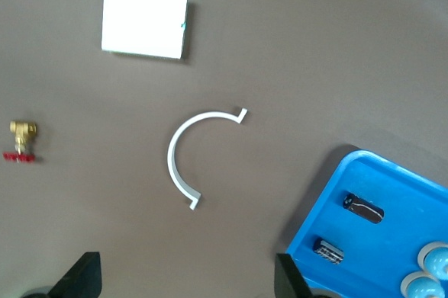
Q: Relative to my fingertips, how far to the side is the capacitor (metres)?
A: 0.277 right
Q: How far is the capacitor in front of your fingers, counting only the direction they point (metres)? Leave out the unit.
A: 0.334
